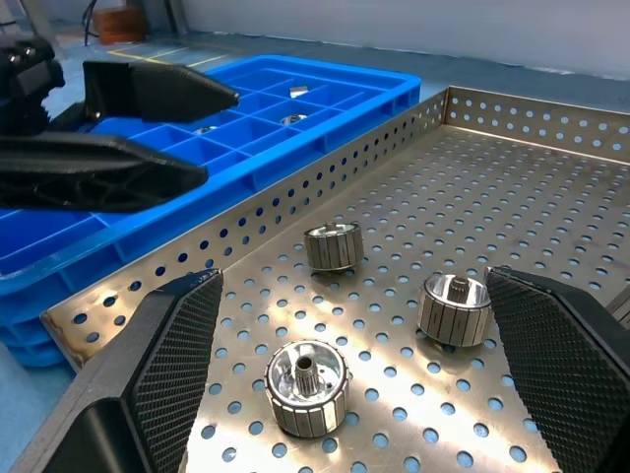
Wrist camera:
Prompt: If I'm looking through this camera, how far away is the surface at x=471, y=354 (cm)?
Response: About 20.3 centimetres.

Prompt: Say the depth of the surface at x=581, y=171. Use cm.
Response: About 34.1 centimetres.

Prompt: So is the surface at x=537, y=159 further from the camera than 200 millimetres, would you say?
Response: Yes.

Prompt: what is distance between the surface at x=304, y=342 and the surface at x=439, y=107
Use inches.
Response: About 13.3 inches.

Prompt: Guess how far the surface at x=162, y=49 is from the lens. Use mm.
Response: About 889 millimetres.

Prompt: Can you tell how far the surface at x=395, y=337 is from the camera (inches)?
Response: About 8.5 inches.

